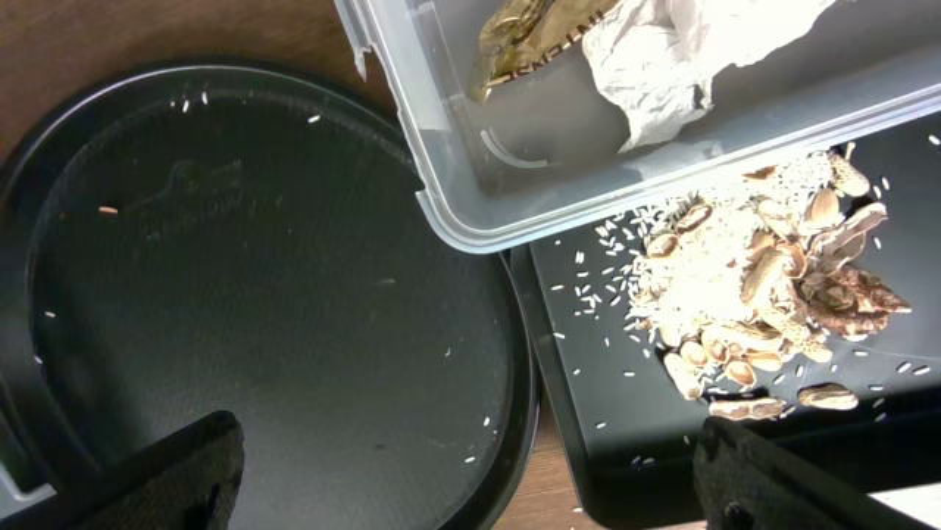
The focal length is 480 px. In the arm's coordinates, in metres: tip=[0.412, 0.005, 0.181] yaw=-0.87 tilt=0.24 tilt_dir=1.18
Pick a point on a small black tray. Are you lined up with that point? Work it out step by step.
Small black tray: pixel (879, 455)
Where the gripper would land: (504, 260)
Gap right in the image: about 0.207 m
Gap up in the image: about -0.102 m
Image right, in the arm's axes = (cos(yaw), sin(yaw)) = (cos(-0.87), sin(-0.87)) = (0.645, -0.764)
Image up, in the arm's axes = (-sin(yaw), cos(yaw)) = (0.764, 0.645)
Move = gap right * image right + gap up * image up = 0.207 * (0.645, -0.764) + (-0.102) * (0.764, 0.645) = (0.056, -0.224) m
Target = tip + move = (0.412, 0.005) + (0.056, -0.224) = (0.468, -0.219) m
Length of the move = sqrt(0.056^2 + (-0.224)^2) = 0.231 m
Lined up (within 0.02 m)? 0.231 >= 0.02, so no
